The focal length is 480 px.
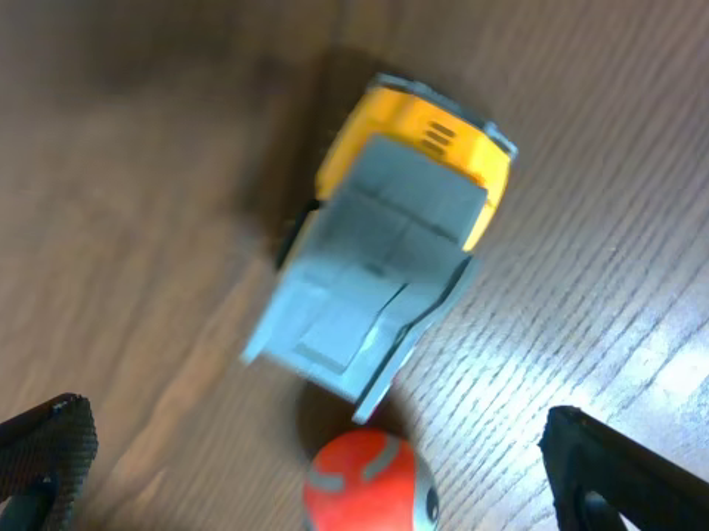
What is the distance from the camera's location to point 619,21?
180 mm

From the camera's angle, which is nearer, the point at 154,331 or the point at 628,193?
the point at 628,193

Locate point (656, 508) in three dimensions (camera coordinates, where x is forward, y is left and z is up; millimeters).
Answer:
(69, -42, -34)

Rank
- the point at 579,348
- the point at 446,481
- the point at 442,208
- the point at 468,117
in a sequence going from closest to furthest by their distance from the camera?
the point at 442,208
the point at 468,117
the point at 579,348
the point at 446,481

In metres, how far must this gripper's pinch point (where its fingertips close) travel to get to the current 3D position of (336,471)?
0.11

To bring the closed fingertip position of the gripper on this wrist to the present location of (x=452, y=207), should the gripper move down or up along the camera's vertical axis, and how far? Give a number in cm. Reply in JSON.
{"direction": "up", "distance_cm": 5.0}

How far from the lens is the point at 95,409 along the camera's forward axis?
0.24 m

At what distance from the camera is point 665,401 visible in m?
0.22

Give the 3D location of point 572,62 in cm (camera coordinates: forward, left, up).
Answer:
(18.4, -8.1, 7.6)

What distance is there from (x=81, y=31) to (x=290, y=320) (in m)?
0.15

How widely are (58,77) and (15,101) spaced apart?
0.02m

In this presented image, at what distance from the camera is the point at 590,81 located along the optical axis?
18.5 cm

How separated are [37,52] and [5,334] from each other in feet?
0.45

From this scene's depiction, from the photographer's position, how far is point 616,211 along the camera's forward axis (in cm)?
19.7

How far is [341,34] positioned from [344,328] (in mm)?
115

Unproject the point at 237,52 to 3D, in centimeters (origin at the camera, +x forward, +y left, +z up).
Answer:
(18.9, 4.8, 8.6)

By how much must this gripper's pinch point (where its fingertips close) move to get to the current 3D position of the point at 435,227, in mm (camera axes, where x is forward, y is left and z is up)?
(35, -29, 44)

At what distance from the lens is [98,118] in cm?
19.9

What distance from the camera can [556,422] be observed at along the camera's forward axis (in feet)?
0.31

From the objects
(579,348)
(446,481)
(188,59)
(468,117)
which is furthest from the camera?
(446,481)

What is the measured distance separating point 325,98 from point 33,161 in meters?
0.14

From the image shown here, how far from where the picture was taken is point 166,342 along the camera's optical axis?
224mm

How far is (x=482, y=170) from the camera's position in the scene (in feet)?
0.50

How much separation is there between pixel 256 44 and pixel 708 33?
0.540 ft

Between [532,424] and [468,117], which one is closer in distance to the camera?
[468,117]

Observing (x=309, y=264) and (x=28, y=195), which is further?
(x=28, y=195)

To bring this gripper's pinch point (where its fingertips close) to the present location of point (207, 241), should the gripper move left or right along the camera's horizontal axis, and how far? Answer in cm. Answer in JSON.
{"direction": "left", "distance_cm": 5.8}
